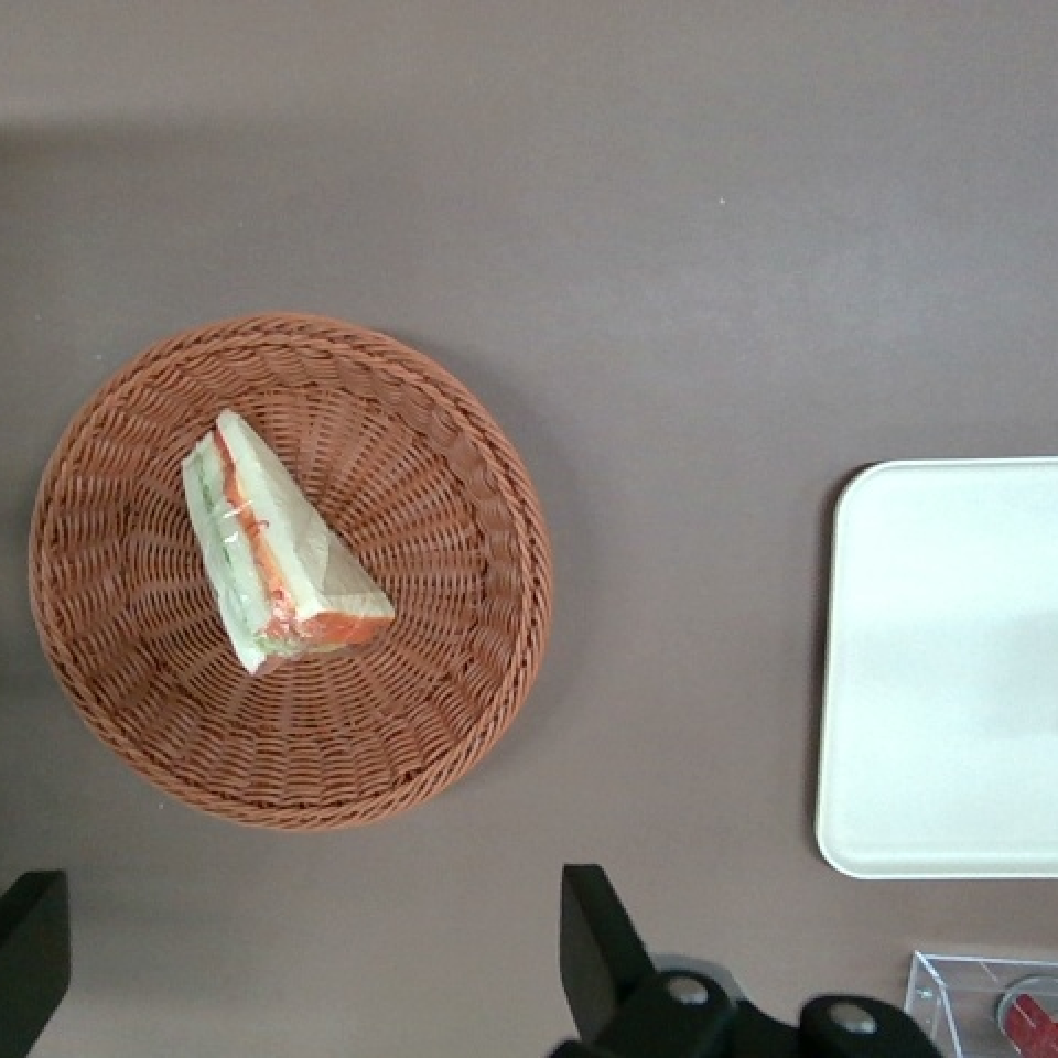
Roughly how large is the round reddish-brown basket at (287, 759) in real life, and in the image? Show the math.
True size ≈ 29.0 cm
Edges: (31, 570), (552, 570)
Size in pixels = 552 - 31 = 521 px
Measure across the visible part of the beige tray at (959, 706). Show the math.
True size ≈ 26.4 cm
Edges: (975, 461), (975, 878)
Size in pixels = 878 - 461 = 417 px
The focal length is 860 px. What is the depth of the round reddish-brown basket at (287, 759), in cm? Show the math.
Distance = focal length · true size / size in pixels = 860 · 29.0 / 521 = 47.9 cm
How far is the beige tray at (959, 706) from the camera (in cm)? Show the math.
Distance = focal length · true size / size in pixels = 860 · 26.4 / 417 = 54.4 cm
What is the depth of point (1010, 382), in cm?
48.6
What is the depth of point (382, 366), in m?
0.446
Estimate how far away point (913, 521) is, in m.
0.500
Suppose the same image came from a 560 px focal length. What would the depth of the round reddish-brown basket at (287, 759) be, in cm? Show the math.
Distance = focal length · true size / size in pixels = 560 · 29.0 / 521 = 31.2 cm
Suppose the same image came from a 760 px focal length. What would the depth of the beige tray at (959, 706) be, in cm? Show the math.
Distance = focal length · true size / size in pixels = 760 · 26.4 / 417 = 48.1 cm
